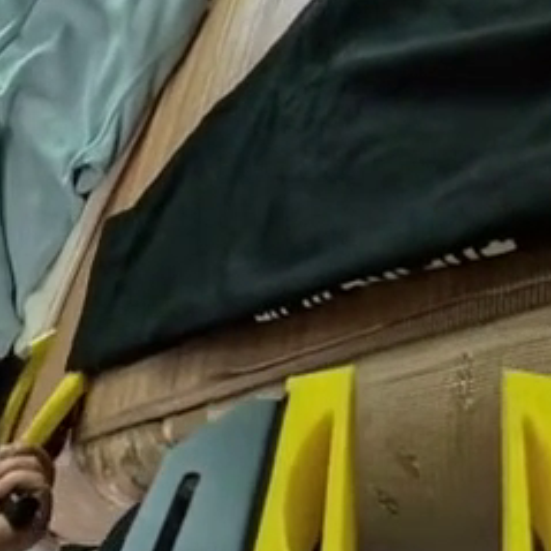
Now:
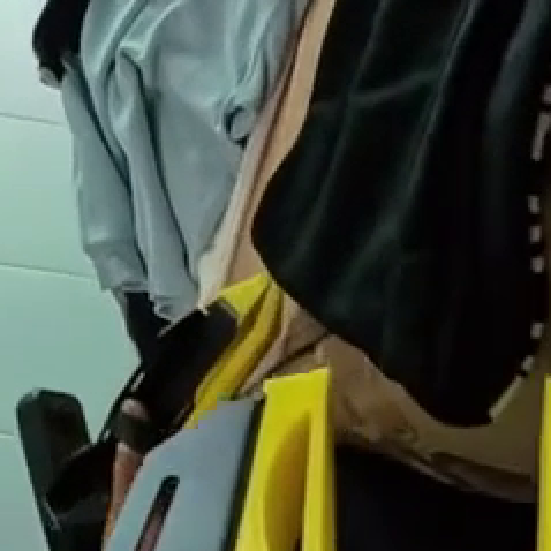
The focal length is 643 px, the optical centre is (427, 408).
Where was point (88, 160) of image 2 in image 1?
out of view
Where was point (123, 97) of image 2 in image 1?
out of view
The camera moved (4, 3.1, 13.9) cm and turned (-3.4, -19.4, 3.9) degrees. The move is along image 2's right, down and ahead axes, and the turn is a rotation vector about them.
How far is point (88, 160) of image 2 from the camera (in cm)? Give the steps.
Same point in image 1: out of view, so can't triangulate
Depth ≈ 111.0 cm
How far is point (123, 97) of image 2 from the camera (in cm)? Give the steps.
Same point in image 1: out of view, so can't triangulate
Depth ≈ 102.1 cm
